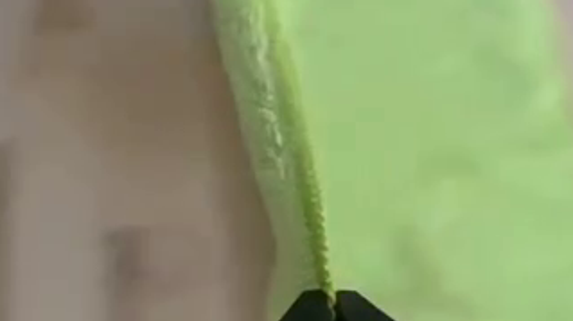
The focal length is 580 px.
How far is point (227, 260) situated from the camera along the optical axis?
25.9 cm

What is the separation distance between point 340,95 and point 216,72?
67 millimetres

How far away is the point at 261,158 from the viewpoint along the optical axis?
286 mm

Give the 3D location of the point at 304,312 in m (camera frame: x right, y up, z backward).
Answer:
(0.003, -0.024, -0.091)

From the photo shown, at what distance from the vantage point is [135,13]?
1.096 ft

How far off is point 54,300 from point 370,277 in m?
0.138

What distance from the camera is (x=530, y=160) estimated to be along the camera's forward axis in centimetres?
30.5

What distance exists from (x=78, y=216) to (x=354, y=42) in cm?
17.8

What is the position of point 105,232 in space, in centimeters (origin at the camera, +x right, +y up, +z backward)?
(-8.2, -3.3, -26.0)

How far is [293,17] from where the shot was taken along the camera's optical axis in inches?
13.52

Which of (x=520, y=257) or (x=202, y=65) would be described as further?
(x=202, y=65)

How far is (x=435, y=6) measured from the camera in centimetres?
36.0

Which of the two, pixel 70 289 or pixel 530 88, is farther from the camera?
pixel 530 88

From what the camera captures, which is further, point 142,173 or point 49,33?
point 49,33

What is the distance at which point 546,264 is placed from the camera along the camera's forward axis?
0.273m

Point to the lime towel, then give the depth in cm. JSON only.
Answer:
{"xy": [449, 128], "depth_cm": 31.1}

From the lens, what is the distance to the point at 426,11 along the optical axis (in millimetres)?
356

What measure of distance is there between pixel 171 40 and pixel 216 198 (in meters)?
0.102
